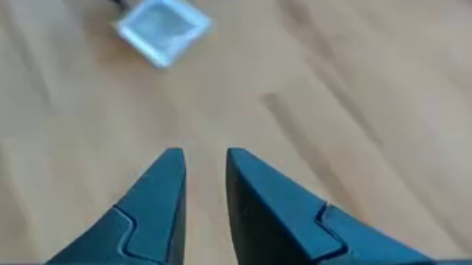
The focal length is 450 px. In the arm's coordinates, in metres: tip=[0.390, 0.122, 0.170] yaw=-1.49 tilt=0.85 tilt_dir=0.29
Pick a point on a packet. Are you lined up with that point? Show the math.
Packet: at (163, 25)
Spot straight below the gripper: (258, 261)
Offset right in the picture ≈ -0.057 m
Offset up in the picture ≈ 0.173 m
Picture right, in the arm's axes = (cos(yaw), sin(yaw)) = (cos(-1.49), sin(-1.49)) = (0.081, -0.997)
Picture up, in the arm's axes = (-sin(yaw), cos(yaw)) = (0.997, 0.081)
Move = offset right × picture right + offset up × picture up = -0.057 × (0.081, -0.997) + 0.173 × (0.997, 0.081) = (0.168, 0.071) m
New position = tip + move = (0.390, 0.122) + (0.168, 0.071) = (0.558, 0.193) m
Distance to move = √(0.168² + 0.071²) = 0.182 m
Lined up (within 0.02 m)? 0.182 ≥ 0.02, so no
